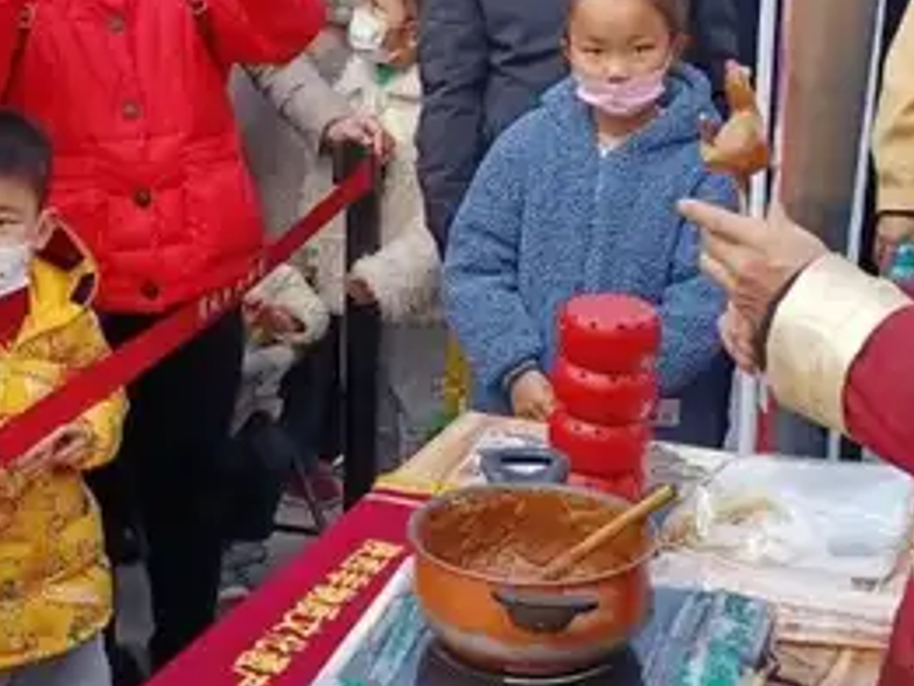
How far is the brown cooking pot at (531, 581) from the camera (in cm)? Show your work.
Opposite edges: (412, 586), (651, 586)
Physical span ≈ 25.5 cm
Span in the image = 651 - 412 = 239 px
Focal length ≈ 1680 px
Distance = focal length × physical span / span in the image = 1680 × 25.5 / 239 = 179.2 cm
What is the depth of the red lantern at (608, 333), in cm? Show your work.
Opposite edges: (557, 333), (661, 333)
Physical span ≈ 13.8 cm
Span in the image = 661 - 557 = 104 px
Distance = focal length × physical span / span in the image = 1680 × 13.8 / 104 = 222.9 cm
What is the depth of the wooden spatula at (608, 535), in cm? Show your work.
Opposite edges: (542, 577), (676, 487)
Physical span ≈ 17.4 cm
Span in the image = √((676 - 542)² + (577 - 487)²) = 161 px
Distance = focal length × physical span / span in the image = 1680 × 17.4 / 161 = 181.6 cm
